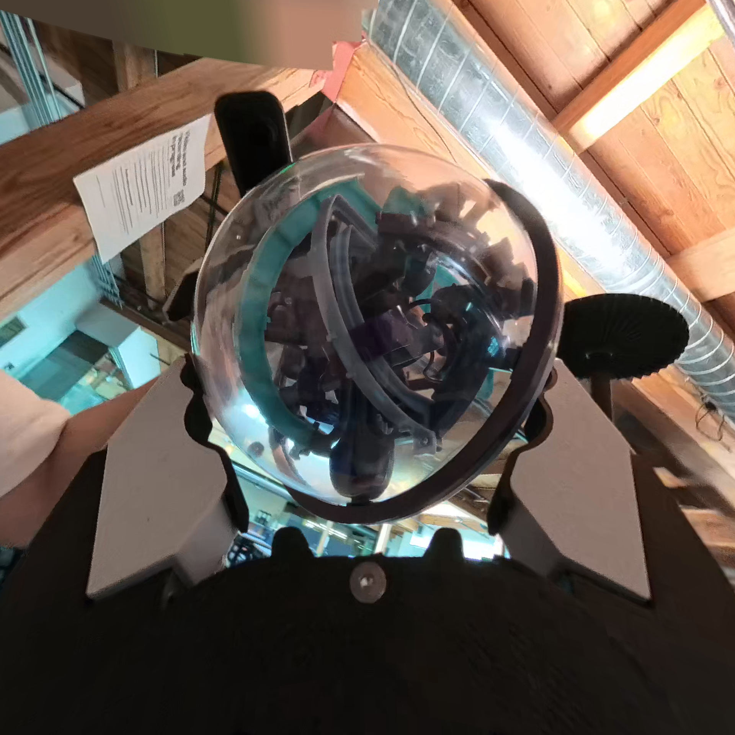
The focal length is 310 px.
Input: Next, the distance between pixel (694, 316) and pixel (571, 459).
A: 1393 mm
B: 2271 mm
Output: B
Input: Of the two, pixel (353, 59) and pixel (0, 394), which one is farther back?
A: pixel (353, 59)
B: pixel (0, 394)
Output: A
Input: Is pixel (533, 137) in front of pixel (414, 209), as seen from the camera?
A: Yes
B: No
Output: B
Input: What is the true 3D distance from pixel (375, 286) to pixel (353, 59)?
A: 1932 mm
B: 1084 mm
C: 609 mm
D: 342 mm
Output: A
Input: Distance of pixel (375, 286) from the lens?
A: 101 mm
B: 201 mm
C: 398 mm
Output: A
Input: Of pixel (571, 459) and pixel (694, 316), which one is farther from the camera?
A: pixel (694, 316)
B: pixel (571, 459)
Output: A
